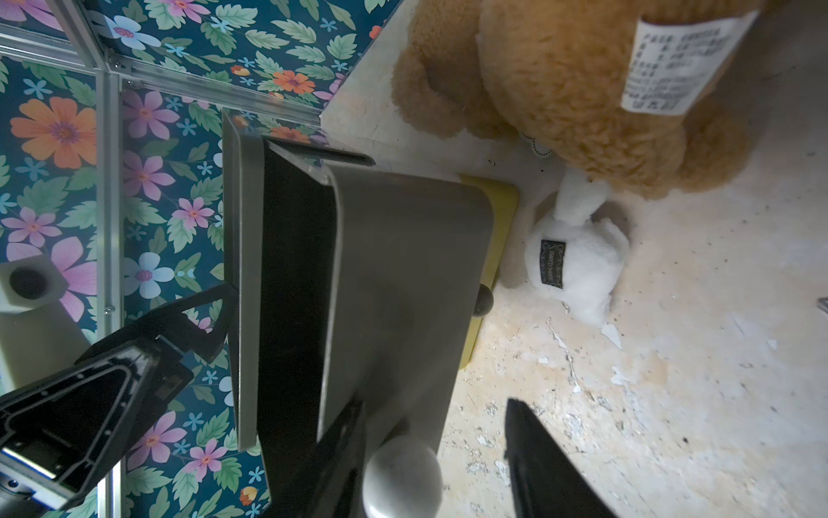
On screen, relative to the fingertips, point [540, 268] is higher.
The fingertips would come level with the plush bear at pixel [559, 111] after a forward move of 6.2 centimeters.
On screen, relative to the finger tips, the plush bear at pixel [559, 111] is higher.
